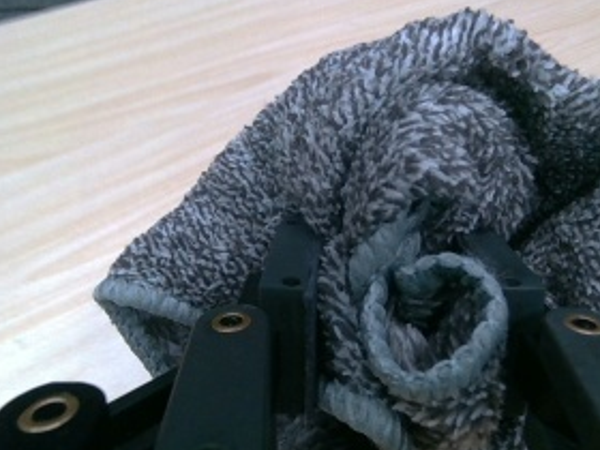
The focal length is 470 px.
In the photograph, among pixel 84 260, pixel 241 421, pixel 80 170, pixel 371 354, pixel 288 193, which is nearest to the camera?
pixel 241 421

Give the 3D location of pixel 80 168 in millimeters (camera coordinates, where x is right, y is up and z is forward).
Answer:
(-103, 27, 228)

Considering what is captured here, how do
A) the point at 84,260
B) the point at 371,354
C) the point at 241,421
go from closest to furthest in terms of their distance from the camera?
the point at 241,421 → the point at 371,354 → the point at 84,260

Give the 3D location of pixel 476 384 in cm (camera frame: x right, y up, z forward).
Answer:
(2.9, -2.6, 7.3)

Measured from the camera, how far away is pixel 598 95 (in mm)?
92

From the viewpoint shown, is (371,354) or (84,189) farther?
(84,189)

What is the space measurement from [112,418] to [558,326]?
64 mm

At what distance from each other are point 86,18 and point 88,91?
2.51 inches

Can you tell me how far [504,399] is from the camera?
0.074 meters

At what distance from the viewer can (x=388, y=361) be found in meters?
0.078

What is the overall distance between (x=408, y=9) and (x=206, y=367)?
0.290 m

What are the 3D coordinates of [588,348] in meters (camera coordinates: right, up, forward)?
(0.040, -0.017, 0.060)

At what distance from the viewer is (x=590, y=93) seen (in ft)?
0.303

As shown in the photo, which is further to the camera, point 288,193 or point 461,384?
point 288,193

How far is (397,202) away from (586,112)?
0.154ft

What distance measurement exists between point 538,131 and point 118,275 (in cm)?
9.8

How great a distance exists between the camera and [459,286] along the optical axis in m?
0.079

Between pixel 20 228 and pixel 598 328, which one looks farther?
pixel 20 228

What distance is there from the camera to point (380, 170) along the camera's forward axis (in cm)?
8.8

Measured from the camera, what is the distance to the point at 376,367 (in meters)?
0.079

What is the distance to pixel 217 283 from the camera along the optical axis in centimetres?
10.3

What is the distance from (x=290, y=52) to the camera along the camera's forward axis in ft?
0.889

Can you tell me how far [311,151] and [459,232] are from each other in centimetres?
3.4
